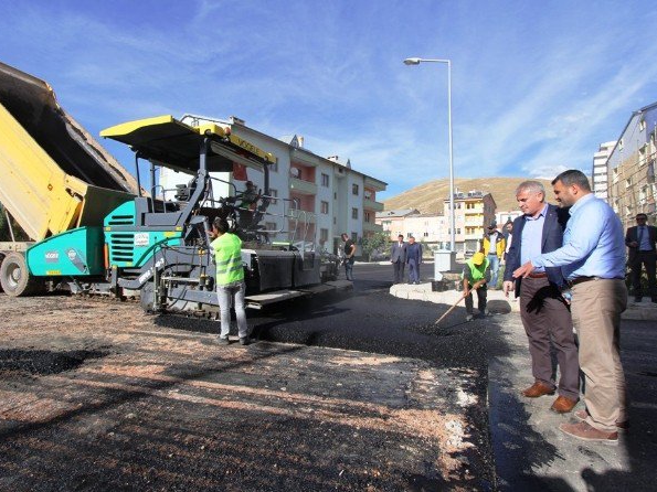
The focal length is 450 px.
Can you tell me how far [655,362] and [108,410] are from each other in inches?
199

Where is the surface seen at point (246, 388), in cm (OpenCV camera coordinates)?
(-65, 114, 354)

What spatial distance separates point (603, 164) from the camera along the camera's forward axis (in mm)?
40285

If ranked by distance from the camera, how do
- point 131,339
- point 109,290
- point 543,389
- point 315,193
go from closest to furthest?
point 543,389 → point 131,339 → point 109,290 → point 315,193

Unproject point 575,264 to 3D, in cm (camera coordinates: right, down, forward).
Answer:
(161, 12, 290)

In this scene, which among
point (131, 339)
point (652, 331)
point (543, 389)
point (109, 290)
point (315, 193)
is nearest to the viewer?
point (543, 389)

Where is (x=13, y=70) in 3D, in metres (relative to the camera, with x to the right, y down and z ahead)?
(-6.17, -3.45, 8.73)

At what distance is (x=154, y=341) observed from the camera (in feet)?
16.6

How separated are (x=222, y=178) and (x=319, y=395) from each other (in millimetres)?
4419

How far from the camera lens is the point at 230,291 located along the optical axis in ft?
17.0

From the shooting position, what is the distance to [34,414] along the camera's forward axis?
2.96 meters

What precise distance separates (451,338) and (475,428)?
109 inches

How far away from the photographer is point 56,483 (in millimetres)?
2143

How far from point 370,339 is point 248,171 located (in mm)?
3573

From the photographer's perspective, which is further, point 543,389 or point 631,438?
point 543,389

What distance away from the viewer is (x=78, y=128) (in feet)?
29.2

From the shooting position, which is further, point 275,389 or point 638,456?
point 275,389

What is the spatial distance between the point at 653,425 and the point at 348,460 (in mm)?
2122

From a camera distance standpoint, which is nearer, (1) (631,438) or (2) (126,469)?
(2) (126,469)

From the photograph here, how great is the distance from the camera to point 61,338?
16.9 ft

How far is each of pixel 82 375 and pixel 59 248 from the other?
4596 mm

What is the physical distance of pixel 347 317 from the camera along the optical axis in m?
6.91

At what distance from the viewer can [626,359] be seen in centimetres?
467
